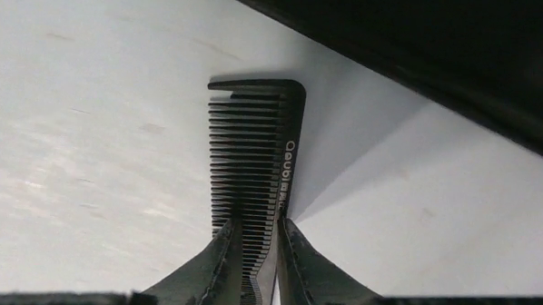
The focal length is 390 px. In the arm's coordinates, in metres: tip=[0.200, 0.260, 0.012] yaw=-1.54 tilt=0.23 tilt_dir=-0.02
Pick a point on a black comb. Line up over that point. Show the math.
Black comb: at (255, 119)
Where the gripper would land: (258, 224)
Offset right in the image: about -0.002 m
Offset up in the image: about 0.046 m
Image right, in the arm's axes = (cos(yaw), sin(yaw)) = (cos(-1.54), sin(-1.54)) = (0.031, -1.000)
Image up, in the arm's axes = (-sin(yaw), cos(yaw)) = (1.000, 0.031)
Move = offset right * image right + offset up * image up = -0.002 * (0.031, -1.000) + 0.046 * (1.000, 0.031) = (0.046, 0.003) m
New position = tip + move = (0.200, 0.260) + (0.046, 0.003) = (0.246, 0.263) m
Length of the move = sqrt(0.046^2 + 0.003^2) = 0.046 m
Lined up already (within 0.02 m)? 0.046 >= 0.02, so no
